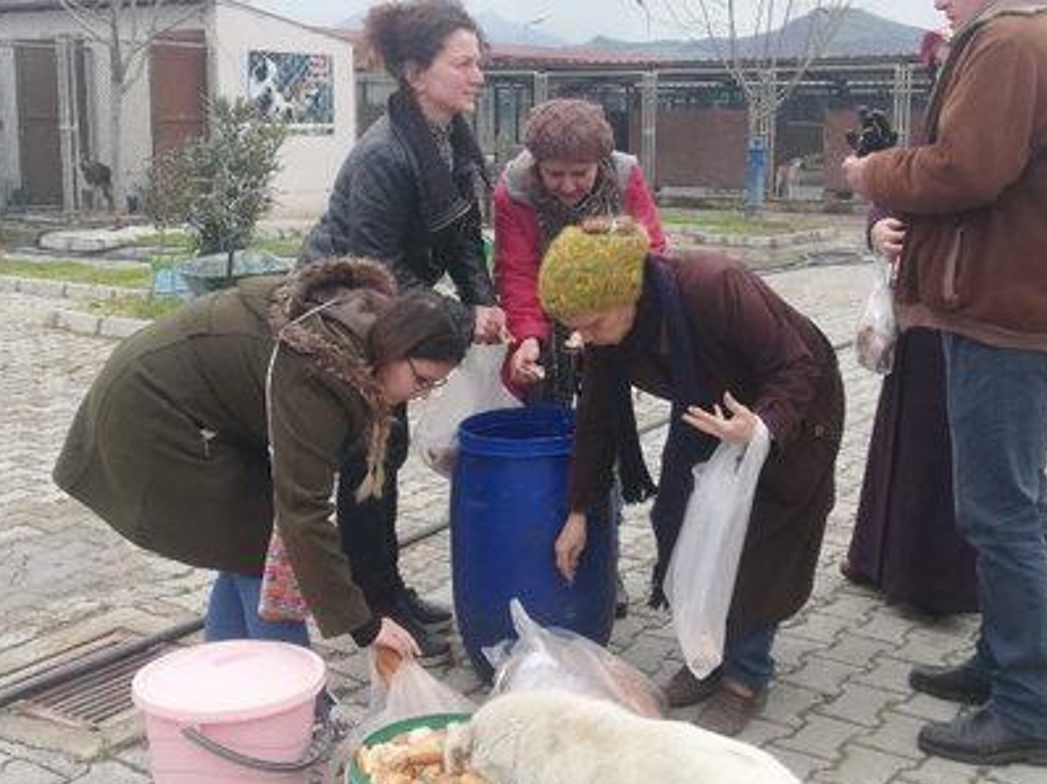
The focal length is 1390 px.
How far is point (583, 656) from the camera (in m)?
3.109
